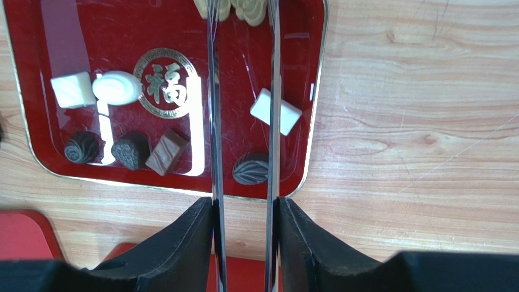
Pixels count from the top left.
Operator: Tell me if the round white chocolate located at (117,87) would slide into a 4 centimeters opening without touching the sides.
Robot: Yes
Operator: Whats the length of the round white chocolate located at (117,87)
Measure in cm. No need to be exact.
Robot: Approximately 4 centimeters
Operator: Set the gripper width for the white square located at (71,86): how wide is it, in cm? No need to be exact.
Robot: Approximately 3 centimeters
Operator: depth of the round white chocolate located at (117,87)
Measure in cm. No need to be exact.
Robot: Approximately 25 centimeters
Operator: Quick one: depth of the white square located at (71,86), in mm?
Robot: Approximately 251 millimeters
